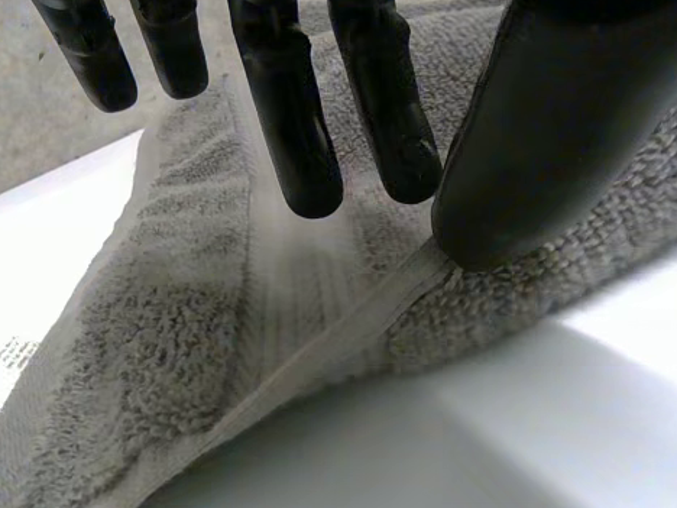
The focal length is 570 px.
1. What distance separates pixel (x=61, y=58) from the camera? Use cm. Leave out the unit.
56
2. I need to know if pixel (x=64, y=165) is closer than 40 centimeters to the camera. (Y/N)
N.
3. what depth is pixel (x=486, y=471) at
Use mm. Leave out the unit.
178
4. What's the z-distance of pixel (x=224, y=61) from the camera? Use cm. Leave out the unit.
63
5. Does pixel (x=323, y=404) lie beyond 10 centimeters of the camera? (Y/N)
Y.
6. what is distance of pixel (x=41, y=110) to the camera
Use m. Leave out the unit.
0.57
